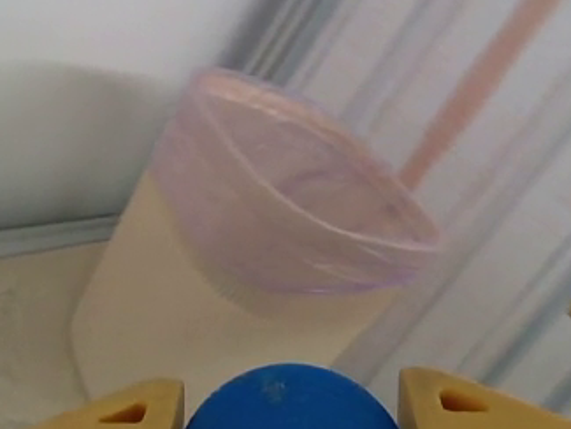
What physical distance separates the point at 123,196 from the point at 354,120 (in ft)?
1.226

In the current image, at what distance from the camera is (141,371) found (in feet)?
2.002

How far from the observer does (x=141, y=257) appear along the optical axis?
61.3 centimetres

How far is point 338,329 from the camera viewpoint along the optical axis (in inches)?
23.87

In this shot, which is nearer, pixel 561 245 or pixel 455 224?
pixel 561 245

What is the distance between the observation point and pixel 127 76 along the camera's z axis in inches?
33.60

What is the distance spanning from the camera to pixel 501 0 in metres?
0.796

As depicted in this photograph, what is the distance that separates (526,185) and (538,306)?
0.465ft

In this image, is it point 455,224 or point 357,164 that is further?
point 455,224

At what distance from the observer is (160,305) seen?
0.589 metres

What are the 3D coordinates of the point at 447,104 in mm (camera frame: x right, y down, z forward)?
(200, -136, 840)

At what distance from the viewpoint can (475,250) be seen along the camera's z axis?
2.756 feet

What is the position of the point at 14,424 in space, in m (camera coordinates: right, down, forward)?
(-0.231, 0.178, 0.597)

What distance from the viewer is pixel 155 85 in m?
0.907

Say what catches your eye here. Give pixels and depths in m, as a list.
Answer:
- bin (255, 266): 0.532 m

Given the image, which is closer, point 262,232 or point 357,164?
point 262,232

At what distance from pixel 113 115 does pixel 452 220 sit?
45.3 cm

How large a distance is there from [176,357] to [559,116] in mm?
507
